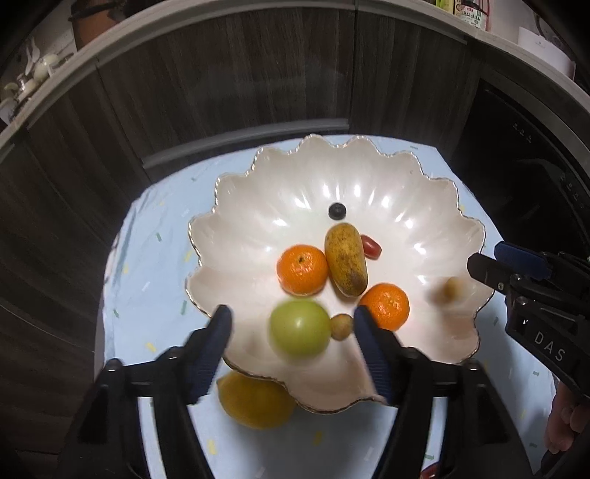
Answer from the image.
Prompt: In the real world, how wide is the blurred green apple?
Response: 4.8 centimetres

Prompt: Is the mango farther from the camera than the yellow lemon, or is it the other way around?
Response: the mango

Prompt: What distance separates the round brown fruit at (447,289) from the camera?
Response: 18.5 centimetres

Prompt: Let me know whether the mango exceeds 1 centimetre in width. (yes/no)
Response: yes

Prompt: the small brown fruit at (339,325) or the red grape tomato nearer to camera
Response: the small brown fruit

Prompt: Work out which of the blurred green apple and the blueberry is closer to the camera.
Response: the blurred green apple

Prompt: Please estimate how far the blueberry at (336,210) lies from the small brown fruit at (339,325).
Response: 13.4 centimetres

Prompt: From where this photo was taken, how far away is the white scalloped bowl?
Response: 22.7 centimetres

